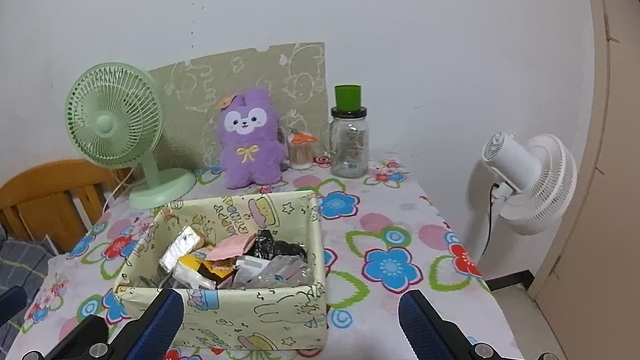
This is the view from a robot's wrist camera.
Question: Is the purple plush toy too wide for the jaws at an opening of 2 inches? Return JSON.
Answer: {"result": true}

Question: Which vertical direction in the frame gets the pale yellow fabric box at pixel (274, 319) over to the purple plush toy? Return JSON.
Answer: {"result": "up"}

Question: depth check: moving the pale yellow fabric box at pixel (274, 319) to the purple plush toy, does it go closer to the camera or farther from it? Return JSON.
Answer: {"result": "farther"}

